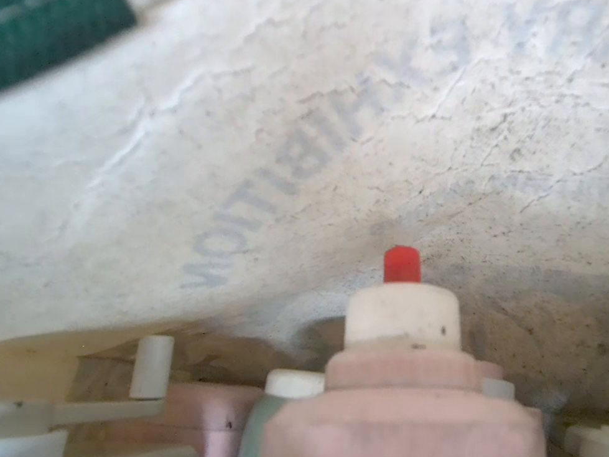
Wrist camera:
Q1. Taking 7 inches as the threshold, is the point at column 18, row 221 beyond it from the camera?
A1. no

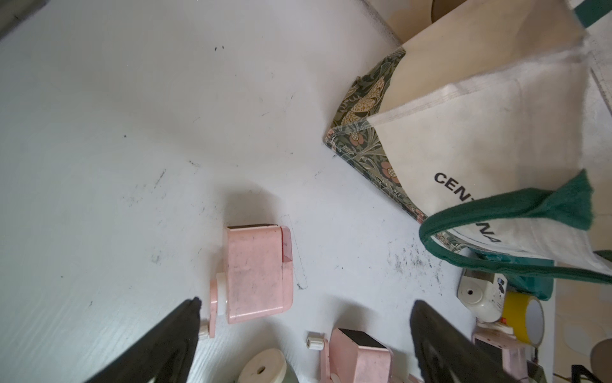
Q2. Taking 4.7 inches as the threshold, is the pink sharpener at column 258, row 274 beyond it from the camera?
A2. yes

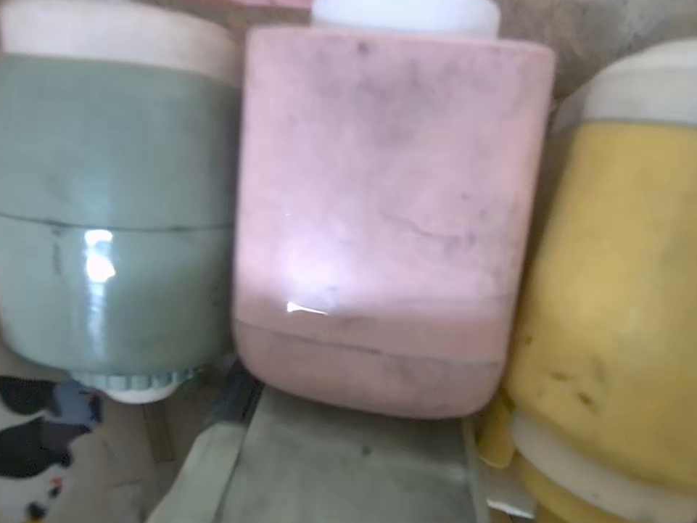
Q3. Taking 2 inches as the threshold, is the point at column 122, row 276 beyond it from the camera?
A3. yes

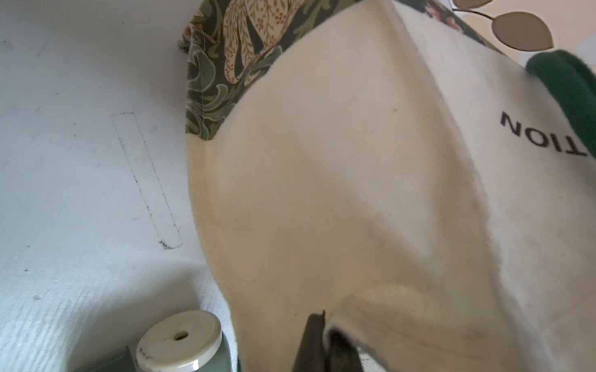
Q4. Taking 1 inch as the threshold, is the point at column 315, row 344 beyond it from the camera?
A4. yes

